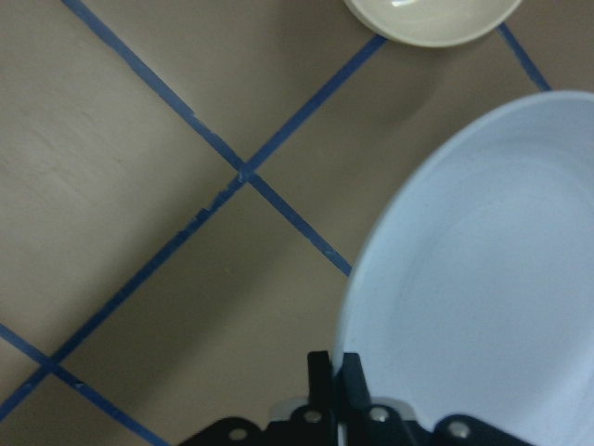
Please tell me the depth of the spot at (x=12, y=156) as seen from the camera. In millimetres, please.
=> ~330 millimetres
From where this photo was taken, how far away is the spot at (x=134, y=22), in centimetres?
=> ~32.2 centimetres
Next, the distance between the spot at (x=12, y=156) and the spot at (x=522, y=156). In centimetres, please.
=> ~34.9 centimetres
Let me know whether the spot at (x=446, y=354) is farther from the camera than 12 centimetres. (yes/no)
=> yes
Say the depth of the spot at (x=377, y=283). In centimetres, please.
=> ~17.1 centimetres
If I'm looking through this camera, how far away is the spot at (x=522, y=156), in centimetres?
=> ~17.4 centimetres
